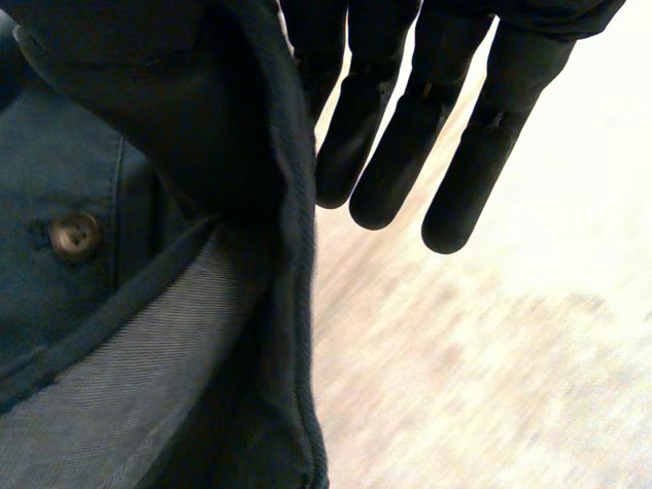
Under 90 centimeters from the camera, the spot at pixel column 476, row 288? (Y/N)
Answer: Y
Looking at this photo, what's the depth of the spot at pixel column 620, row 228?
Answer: 56.1 centimeters
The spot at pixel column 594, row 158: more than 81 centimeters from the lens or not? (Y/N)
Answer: N
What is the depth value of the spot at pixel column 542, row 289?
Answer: 56.2 centimeters
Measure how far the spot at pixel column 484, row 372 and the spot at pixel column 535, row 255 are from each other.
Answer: 17.9 centimeters
